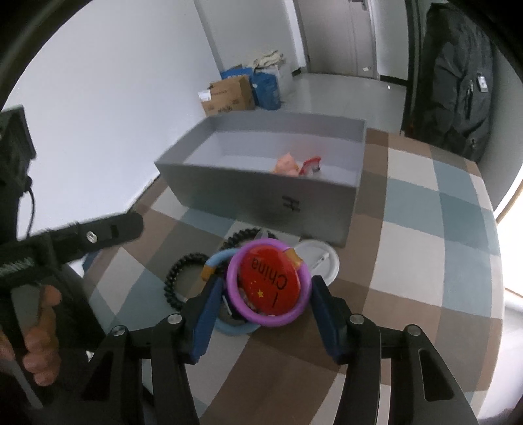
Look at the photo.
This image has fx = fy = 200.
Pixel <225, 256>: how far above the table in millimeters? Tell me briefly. Its height is 24 millimetres.
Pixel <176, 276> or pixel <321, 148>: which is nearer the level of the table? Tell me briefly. It's pixel <176, 276>.
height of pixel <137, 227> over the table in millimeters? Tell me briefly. It's 68 millimetres up.
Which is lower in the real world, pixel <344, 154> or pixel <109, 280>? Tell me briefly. Pixel <109, 280> is lower.
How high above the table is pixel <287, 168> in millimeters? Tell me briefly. Its height is 17 millimetres.
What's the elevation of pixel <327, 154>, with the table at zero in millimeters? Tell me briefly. It's 19 millimetres up.
